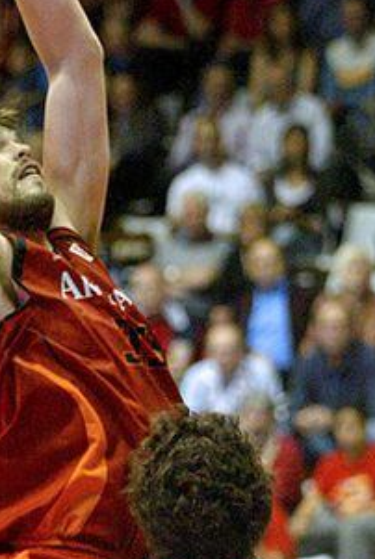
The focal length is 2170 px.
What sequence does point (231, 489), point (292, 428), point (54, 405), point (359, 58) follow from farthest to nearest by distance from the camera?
point (359, 58)
point (292, 428)
point (54, 405)
point (231, 489)

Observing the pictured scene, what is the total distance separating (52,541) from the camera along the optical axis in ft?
14.0

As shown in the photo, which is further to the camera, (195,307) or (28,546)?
(195,307)

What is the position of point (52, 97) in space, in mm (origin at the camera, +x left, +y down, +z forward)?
(299, -404, 4797)

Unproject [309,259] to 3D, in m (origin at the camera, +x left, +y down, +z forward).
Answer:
(-0.65, -0.11, 11.53)

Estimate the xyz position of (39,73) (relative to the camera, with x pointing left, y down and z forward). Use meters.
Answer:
(0.91, -1.27, 13.27)

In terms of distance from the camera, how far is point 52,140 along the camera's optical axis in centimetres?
478

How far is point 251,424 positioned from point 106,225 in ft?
9.49

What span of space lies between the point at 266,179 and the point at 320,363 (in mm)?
1892

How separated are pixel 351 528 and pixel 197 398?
3.69ft

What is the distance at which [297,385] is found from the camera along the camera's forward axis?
34.8 feet

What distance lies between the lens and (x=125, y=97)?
12840mm

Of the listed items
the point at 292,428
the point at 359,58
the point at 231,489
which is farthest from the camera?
the point at 359,58

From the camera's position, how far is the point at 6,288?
4.33 metres

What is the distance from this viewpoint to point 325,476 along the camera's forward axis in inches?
394

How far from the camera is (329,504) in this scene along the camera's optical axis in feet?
32.6

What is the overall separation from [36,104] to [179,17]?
4.28 ft

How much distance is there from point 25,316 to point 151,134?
27.8 ft

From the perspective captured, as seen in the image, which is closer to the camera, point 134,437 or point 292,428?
point 134,437

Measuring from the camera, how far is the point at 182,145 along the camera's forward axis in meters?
12.6

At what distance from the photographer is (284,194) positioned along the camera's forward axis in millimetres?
11973

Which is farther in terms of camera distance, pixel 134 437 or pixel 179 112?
pixel 179 112

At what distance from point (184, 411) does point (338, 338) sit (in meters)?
6.48
